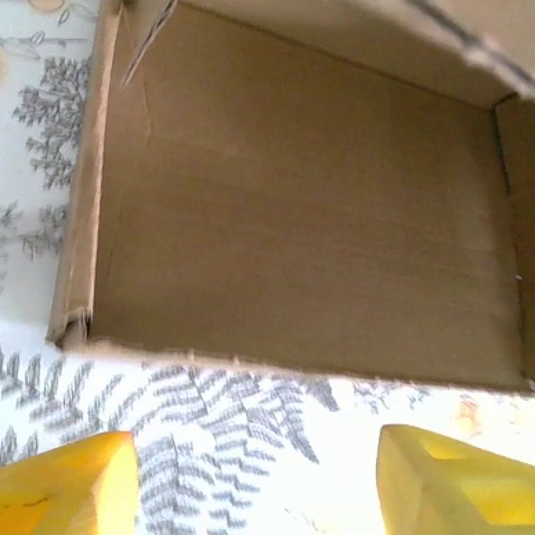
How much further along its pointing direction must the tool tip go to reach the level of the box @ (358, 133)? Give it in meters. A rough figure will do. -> 0.16 meters
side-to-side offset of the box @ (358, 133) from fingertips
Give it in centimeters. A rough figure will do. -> 4 centimeters right
